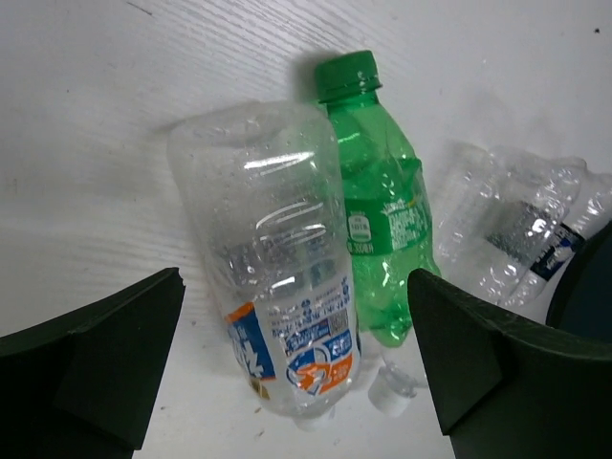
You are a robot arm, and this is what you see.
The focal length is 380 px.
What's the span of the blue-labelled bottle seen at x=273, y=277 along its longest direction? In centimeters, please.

16.6

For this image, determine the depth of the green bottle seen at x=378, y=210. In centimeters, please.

17.9

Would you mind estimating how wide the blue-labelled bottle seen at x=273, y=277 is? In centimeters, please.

6.4

